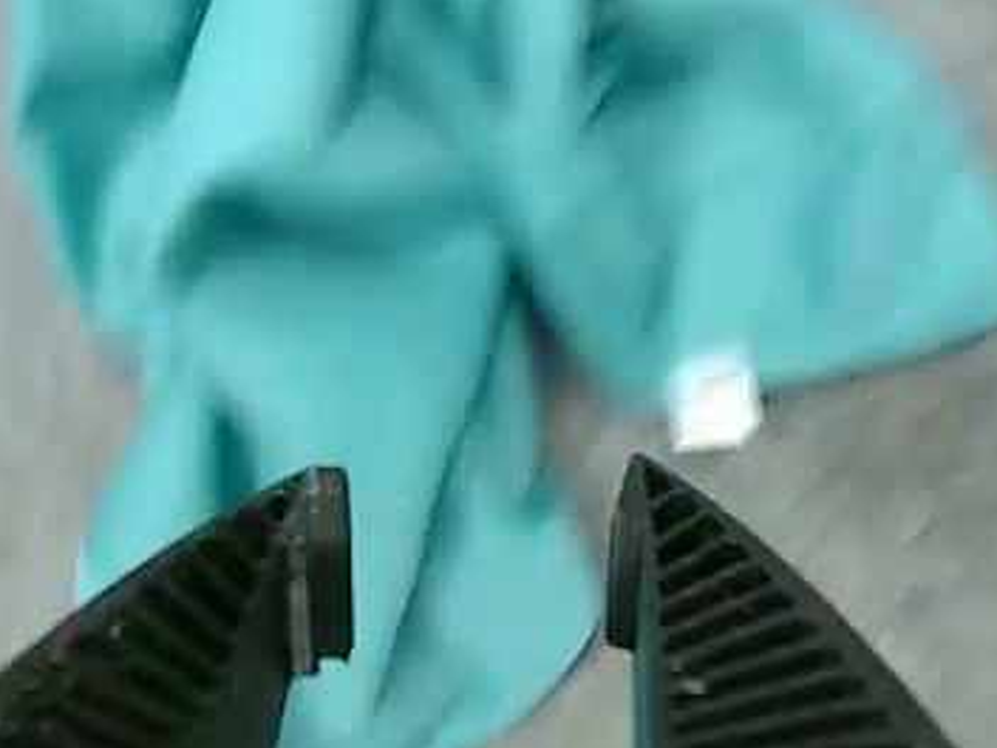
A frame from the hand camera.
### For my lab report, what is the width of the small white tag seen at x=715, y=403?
1.7 centimeters

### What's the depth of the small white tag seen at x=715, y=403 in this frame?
25.0 centimeters

